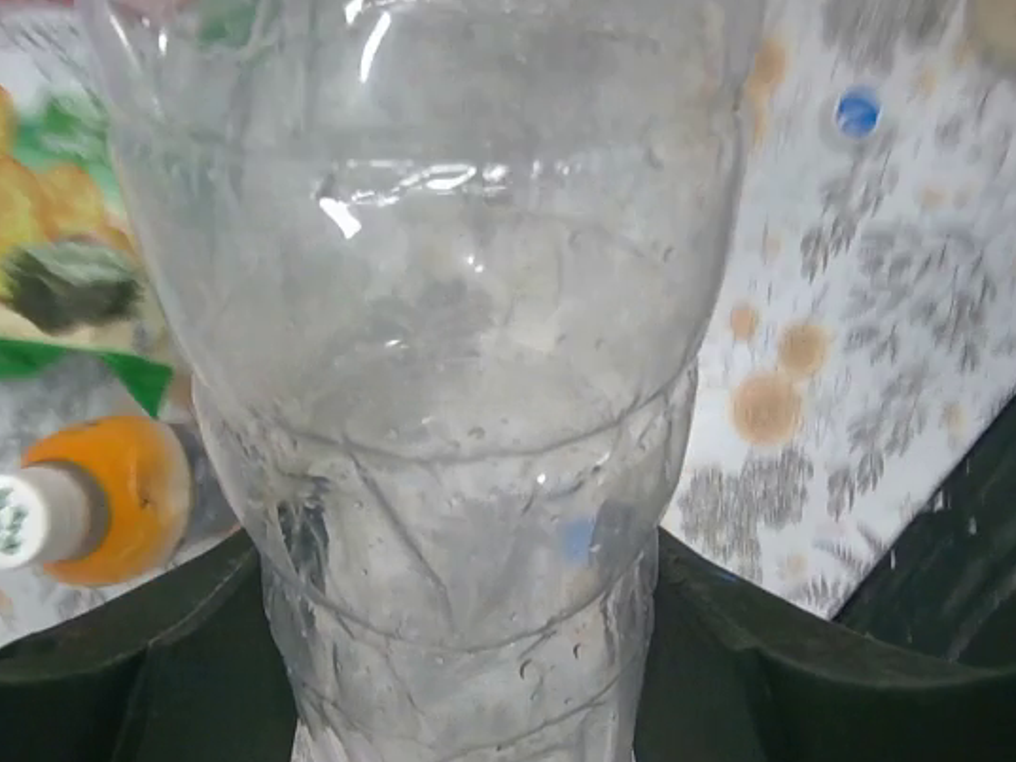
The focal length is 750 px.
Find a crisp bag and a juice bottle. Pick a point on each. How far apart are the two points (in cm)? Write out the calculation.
Crisp bag: pixel (25, 273), depth ≈ 33.9 cm
Juice bottle: pixel (110, 492), depth ≈ 24.9 cm
Offset across the image ≈ 12.4 cm
Depth offset = 33.9 − 24.9 = 9.0 cm
Total distance = √(offset across the image² + depth offset²) = √(12.4² + 9.0²) = 15.3 cm
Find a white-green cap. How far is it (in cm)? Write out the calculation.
Location: (21, 519)
Edges: (14, 471), (31, 564)
Apparent size = √((31 − 14)² + (564 − 471)²) = 95 px
Physical size ≈ 2.8 cm
Distance from the camera = focal length × physical size / apparent size = 750 × 2.8 / 95 = 22.1 cm
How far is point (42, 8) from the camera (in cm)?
35.7
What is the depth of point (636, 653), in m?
0.109
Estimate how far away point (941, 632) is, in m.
0.440
